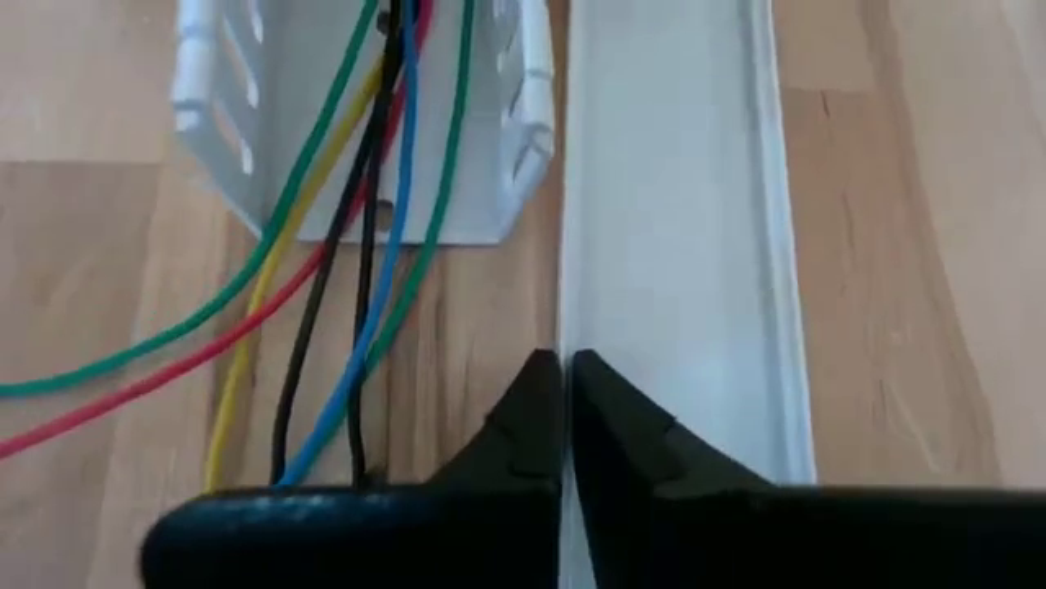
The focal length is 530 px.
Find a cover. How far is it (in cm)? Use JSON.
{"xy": [670, 246], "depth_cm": 11.7}
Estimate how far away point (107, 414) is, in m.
0.10
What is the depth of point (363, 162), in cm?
11.4
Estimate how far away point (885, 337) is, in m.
0.12
